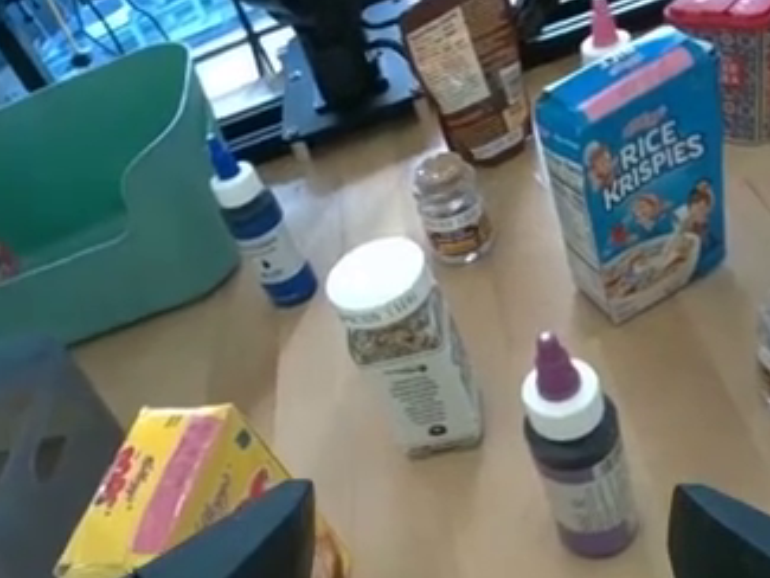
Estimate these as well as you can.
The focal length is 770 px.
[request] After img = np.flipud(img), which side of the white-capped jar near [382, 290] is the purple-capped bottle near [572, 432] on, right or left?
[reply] right
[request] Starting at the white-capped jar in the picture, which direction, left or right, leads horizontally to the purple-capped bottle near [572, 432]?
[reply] right
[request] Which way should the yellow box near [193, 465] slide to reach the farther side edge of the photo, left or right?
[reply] right
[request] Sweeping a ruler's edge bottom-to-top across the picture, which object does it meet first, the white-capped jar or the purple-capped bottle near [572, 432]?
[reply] the purple-capped bottle
